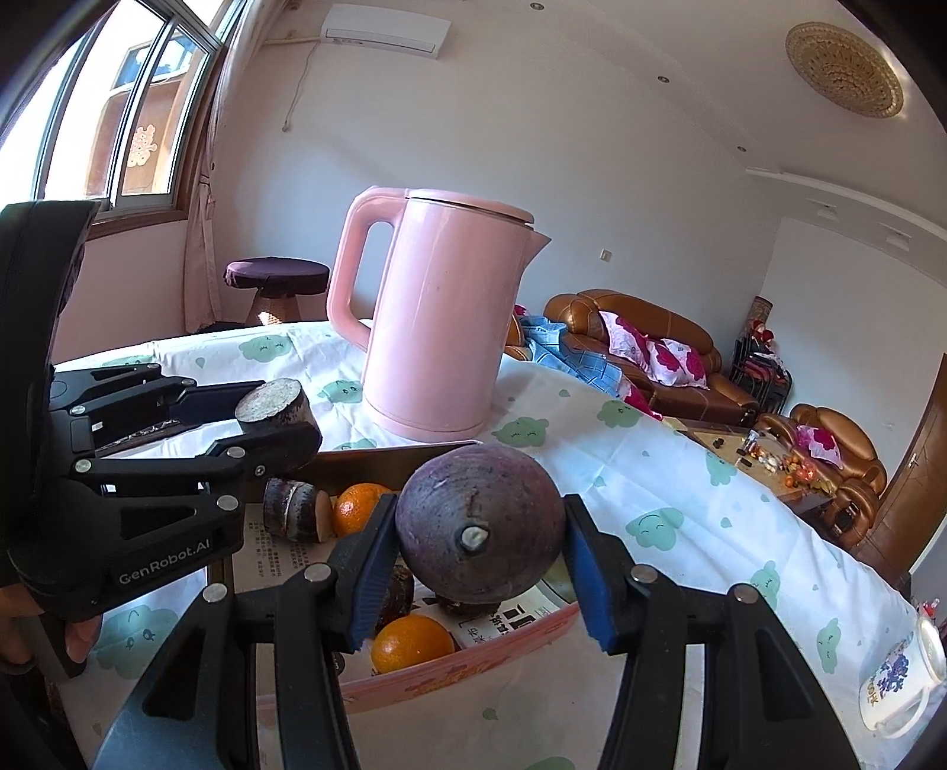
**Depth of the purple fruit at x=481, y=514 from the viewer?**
Approximately 88mm.

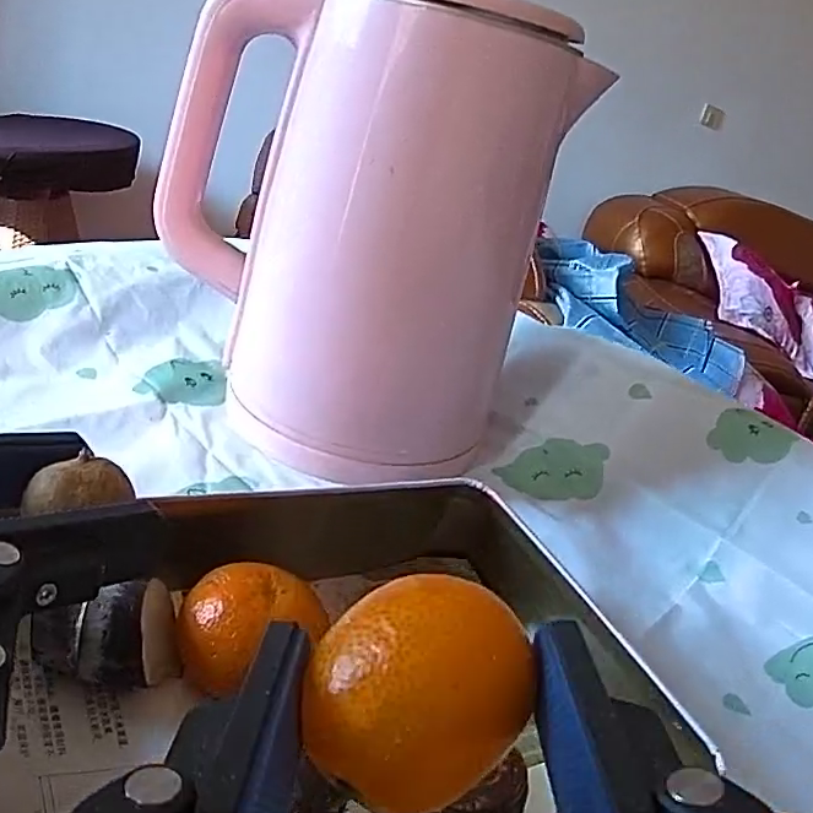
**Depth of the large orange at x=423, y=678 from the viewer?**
Approximately 104mm.

